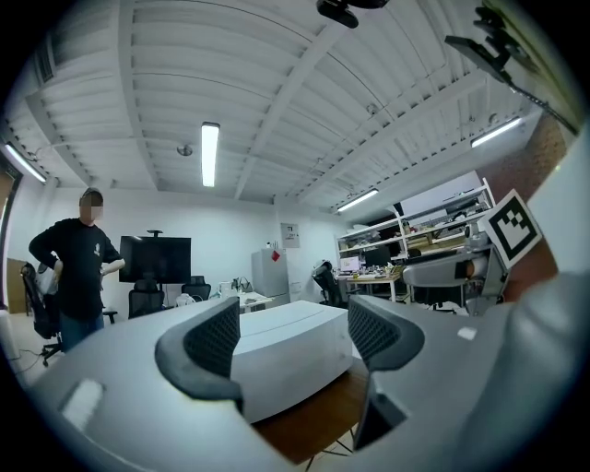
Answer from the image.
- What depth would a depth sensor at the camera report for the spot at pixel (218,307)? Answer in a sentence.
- I'd estimate 6.5 cm.
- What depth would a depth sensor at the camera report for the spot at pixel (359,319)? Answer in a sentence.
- I'd estimate 7.1 cm.
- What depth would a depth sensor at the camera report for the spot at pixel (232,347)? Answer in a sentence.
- I'd estimate 6.7 cm.
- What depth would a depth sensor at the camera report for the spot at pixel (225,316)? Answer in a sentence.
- I'd estimate 6.6 cm.
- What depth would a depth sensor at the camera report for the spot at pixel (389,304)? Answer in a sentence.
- I'd estimate 6.2 cm.
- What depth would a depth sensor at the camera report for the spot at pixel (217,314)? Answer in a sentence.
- I'd estimate 6.0 cm.
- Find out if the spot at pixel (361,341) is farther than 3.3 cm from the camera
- Yes.
